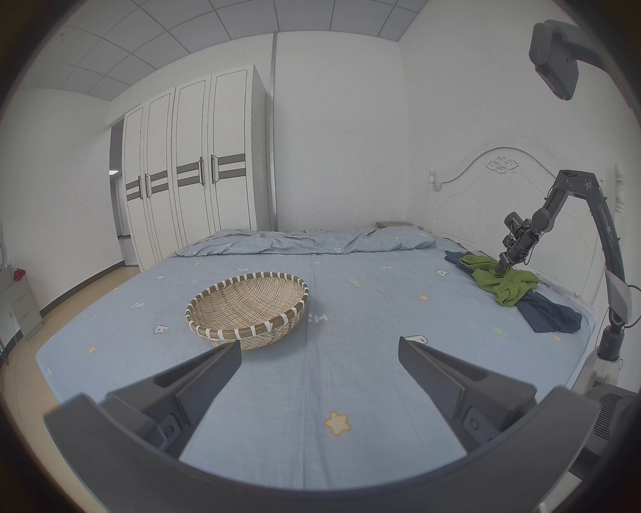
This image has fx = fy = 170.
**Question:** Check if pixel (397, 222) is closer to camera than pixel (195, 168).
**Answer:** Nope

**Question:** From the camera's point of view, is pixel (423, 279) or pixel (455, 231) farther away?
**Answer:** pixel (455, 231)

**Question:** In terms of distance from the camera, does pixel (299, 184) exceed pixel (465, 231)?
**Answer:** Yep

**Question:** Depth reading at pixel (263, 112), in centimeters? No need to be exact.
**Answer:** 140

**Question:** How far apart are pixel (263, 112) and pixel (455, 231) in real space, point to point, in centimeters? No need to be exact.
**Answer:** 207

